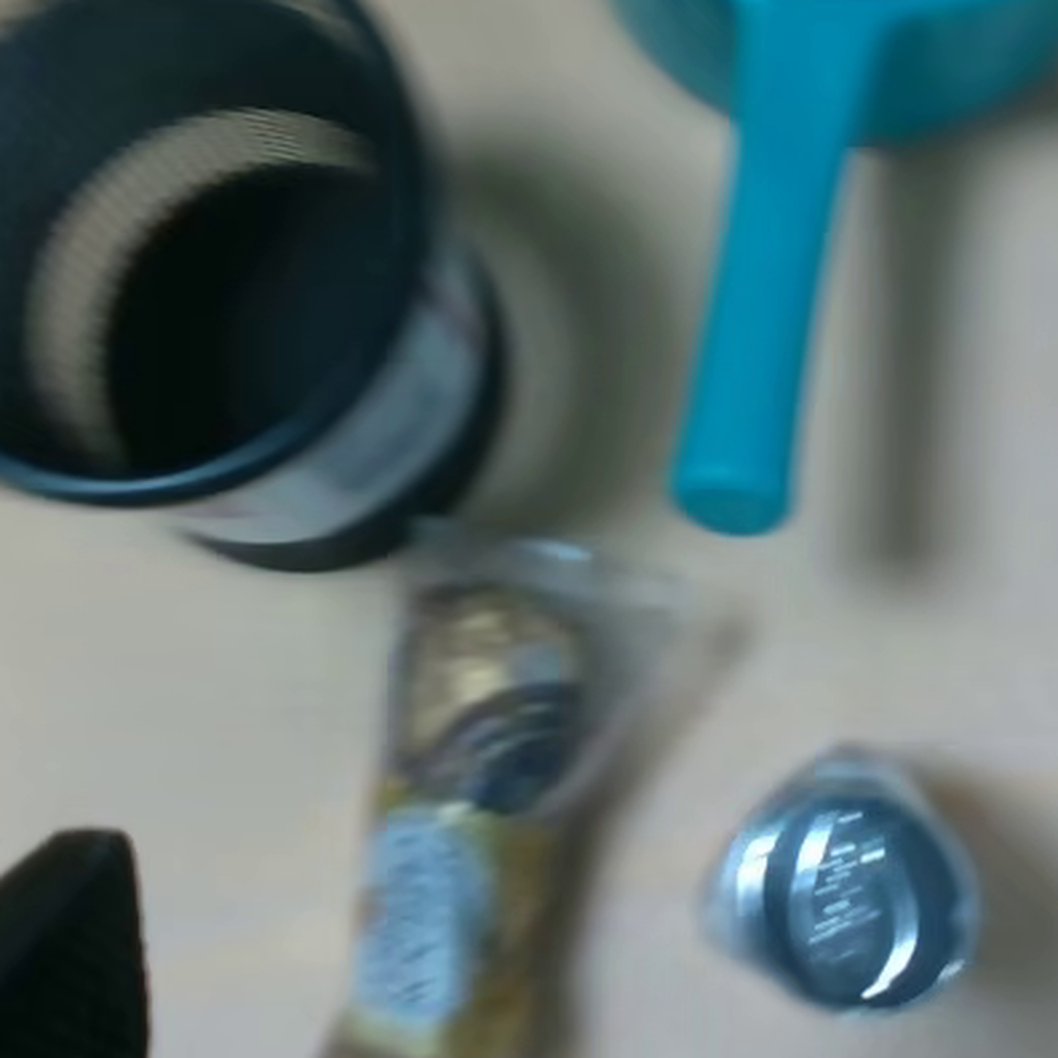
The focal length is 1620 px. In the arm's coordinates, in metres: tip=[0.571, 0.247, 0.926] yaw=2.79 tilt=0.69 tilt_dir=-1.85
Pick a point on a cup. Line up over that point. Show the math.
Cup: pixel (840, 17)
Going straight down, the gripper lands at: (653, 978)
Gap right in the image ≈ 0.035 m
Gap up in the image ≈ 0.148 m
Image right, in the arm's axes = (cos(yaw), sin(yaw)) = (cos(2.79), sin(2.79)) = (-0.939, 0.344)
Image up, in the arm's axes = (-sin(yaw), cos(yaw)) = (-0.344, -0.939)
Move = gap right * image right + gap up * image up = 0.035 * (-0.939, 0.344) + 0.148 * (-0.344, -0.939) = (-0.084, -0.127) m
Goal = tip + move = (0.571, 0.247) + (-0.084, -0.127) = (0.487, 0.120) m
Length of the move = sqrt((-0.084)^2 + (-0.127)^2) = 0.152 m
Lined up before the move (within 0.02 m)? 0.152 >= 0.02, so no
